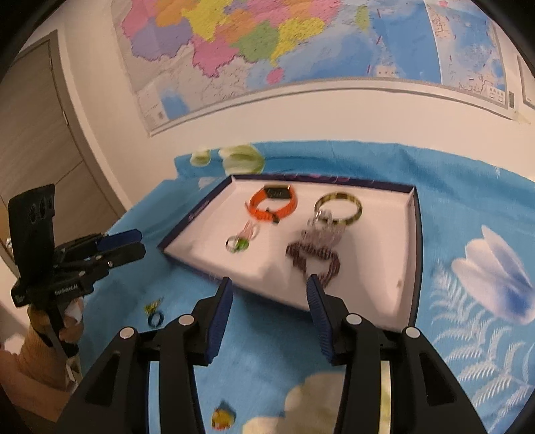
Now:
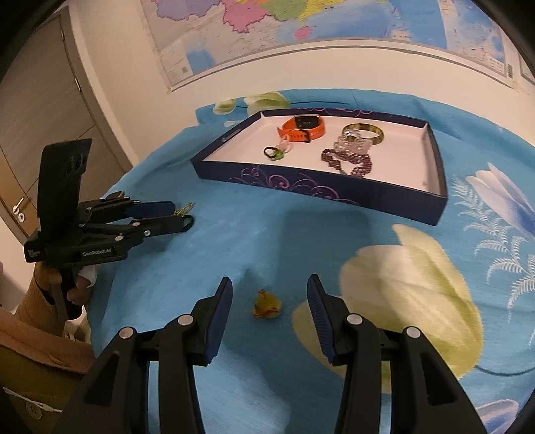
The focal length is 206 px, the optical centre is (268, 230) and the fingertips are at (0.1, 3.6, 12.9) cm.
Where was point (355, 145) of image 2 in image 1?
[325, 234]
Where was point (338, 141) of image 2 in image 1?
[307, 226]
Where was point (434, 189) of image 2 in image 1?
[408, 296]
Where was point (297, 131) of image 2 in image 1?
[263, 211]
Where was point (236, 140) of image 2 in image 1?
[203, 215]
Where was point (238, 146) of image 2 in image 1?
[205, 224]
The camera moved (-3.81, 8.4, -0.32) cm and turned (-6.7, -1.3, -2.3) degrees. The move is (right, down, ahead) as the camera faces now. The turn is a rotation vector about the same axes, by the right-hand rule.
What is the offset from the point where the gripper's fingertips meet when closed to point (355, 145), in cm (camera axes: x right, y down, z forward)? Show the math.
In image 1: (325, 234)
Lens distortion: too large to triangulate
Depth ≈ 21.5 cm
Right of the camera ≈ 10.4 cm
Down from the camera ≈ -10.3 cm
Offset = (right, down, depth) - fingertips = (10.4, -10.3, 21.5) - (0.1, 3.6, 12.9) = (10.3, -13.9, 8.6) cm
If I closed now, would that point be between the fingertips? no
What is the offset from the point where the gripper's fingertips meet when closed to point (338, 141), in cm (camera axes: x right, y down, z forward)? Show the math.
In image 1: (307, 226)
Lens distortion: too large to triangulate
Depth ≈ 23.5 cm
Right of the camera ≈ 8.9 cm
Down from the camera ≈ -11.6 cm
Offset = (right, down, depth) - fingertips = (8.9, -11.6, 23.5) - (0.1, 3.6, 12.9) = (8.8, -15.2, 10.6) cm
If I closed now, would that point be between the fingertips? no
